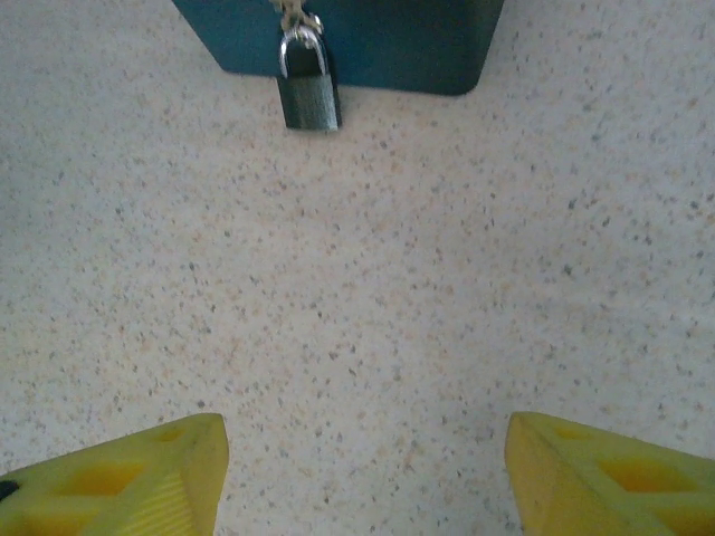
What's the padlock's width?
roughly 0.029m

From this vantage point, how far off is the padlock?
Looks like 0.228m.

